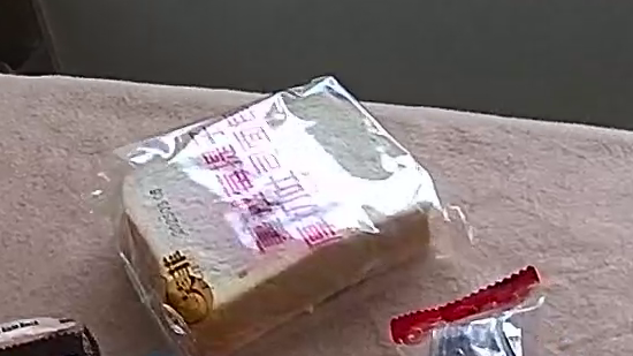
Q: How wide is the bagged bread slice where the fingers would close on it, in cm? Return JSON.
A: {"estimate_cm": 11.3}
